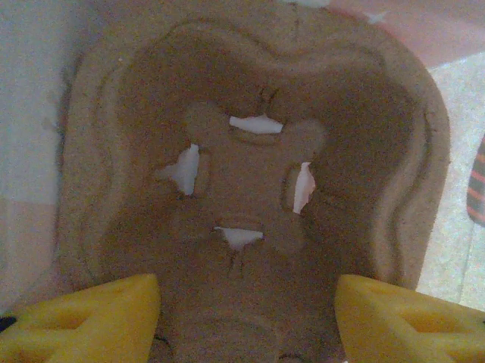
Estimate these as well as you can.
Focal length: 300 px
In the camera picture, the jaws need to travel toward the tray seen at [250, 181] by going up.
The forward offset of the tray seen at [250, 181] from the gripper's fingertips along the gripper's pointing direction is 1.7 inches.
